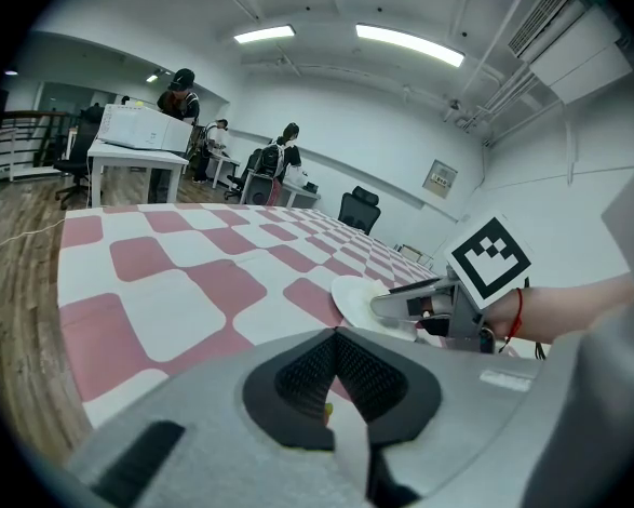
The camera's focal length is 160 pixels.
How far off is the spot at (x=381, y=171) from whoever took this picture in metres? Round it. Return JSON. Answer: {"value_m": 2.4}
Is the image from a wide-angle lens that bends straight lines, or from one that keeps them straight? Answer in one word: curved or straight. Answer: Curved
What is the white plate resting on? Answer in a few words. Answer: A pink and white checkered tablecloth
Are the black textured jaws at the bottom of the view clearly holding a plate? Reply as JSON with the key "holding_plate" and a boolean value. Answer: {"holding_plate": false}
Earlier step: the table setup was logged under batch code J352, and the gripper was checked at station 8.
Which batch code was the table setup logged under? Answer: The table setup was logged under batch code J352.
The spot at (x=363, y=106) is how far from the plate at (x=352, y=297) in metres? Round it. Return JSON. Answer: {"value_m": 3.4}
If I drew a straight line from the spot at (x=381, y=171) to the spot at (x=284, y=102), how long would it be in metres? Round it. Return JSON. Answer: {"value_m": 2.5}
